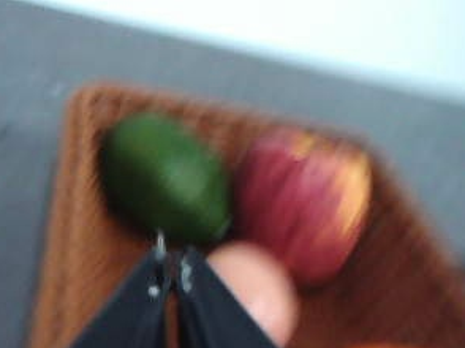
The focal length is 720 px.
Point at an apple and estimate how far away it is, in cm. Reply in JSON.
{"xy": [306, 198], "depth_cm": 35.8}
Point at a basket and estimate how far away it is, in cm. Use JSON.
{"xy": [70, 242], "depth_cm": 27.9}
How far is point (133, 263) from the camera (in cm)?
36.7
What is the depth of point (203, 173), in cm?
37.6
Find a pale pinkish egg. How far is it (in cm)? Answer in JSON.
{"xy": [261, 290], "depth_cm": 31.2}
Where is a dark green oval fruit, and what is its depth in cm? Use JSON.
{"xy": [165, 177], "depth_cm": 36.9}
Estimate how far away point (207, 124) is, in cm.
43.8
